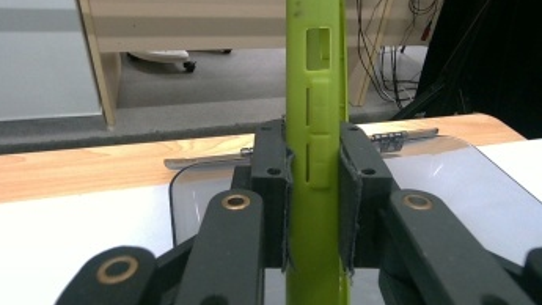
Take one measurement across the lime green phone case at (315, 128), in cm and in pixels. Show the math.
Real size ≈ 1.4 cm
Edge pixels: (286, 128), (338, 128)
Apparent size = 338 - 286 = 52 px
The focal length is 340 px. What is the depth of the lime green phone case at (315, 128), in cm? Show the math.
Depth = focal length · real size / apparent size = 340 · 1.4 / 52 = 9.2 cm
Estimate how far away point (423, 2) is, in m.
1.495
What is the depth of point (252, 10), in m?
1.328
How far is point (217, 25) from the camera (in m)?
1.334
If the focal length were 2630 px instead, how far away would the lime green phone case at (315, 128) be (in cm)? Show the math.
Depth = focal length · real size / apparent size = 2630 · 1.4 / 52 = 70.8 cm
